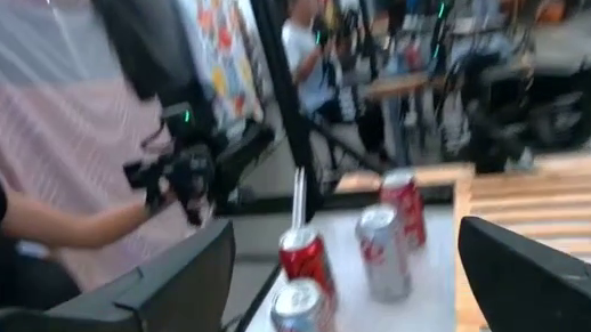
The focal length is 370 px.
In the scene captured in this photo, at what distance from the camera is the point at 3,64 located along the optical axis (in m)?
1.935

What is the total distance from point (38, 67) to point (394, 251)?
228.8 centimetres

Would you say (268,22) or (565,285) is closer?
(565,285)

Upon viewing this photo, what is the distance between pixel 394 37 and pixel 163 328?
253.7 cm

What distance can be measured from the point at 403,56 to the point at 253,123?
60.01 inches

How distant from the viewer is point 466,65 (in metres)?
0.540

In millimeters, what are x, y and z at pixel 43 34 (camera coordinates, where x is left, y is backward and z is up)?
(1386, -2127, 723)

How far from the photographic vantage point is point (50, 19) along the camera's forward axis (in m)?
2.169

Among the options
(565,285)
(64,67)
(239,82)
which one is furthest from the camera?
(239,82)

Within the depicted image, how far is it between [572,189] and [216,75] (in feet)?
11.014

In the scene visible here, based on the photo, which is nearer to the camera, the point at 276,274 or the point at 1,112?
the point at 276,274

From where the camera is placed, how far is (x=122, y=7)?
253.5cm

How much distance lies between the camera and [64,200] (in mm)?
2090

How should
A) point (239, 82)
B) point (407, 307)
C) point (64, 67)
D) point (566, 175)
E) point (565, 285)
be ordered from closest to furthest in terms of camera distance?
point (565, 285)
point (566, 175)
point (407, 307)
point (64, 67)
point (239, 82)

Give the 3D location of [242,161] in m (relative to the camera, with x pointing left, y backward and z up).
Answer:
(0.139, -0.994, 0.012)

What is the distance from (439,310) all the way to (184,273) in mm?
501

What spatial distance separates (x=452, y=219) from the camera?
0.681 meters

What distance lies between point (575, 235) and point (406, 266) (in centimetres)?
24.2

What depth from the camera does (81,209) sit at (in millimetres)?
2165

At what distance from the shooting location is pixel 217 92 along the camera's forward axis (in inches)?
136.17

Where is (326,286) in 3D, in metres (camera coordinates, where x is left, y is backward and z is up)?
(-0.044, -0.510, -0.168)

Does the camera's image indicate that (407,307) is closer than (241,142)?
Yes

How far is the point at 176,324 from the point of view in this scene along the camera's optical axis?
70mm
